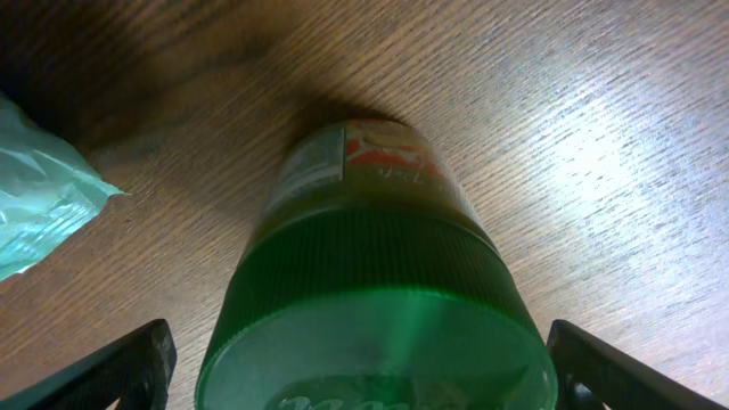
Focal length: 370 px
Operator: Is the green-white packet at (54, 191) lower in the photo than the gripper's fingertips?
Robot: No.
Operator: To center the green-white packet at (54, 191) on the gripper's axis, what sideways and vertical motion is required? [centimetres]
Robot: It's 8.9 cm to the left and 3.0 cm up in the gripper's frame.
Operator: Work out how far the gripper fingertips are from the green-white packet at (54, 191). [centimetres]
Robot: My estimate: 9.8 cm.
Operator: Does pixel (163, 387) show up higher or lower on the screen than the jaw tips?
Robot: In the photo, pixel (163, 387) appears lower than the jaw tips.
